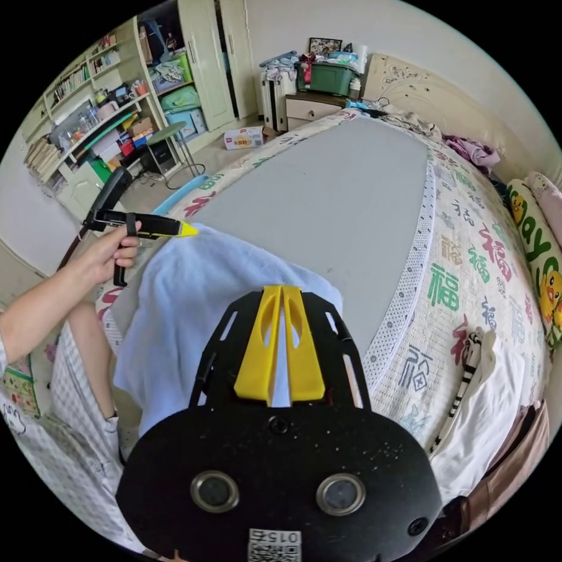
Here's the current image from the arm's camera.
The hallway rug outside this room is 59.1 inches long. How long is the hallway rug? The hallway rug is 59.1 inches long.
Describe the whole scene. A black gripper with yellow jaws is held over a bed, where a light blue cloth lies partly on a flat grey surface. A person's hand on the left holds another black tool with a yellow tip. Behind the bed are shelves full of books and other items, a stool, and a green bin on a small cabinet.
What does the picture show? It shows a fisheye view of a bedroom, with a yellow-jawed black gripper above a light blue cloth on a bed.
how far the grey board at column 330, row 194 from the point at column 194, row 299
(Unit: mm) 478 mm
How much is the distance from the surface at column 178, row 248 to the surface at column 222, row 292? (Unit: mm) 175 mm
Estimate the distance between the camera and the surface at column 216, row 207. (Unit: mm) 497 mm
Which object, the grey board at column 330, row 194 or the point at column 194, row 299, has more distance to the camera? the grey board
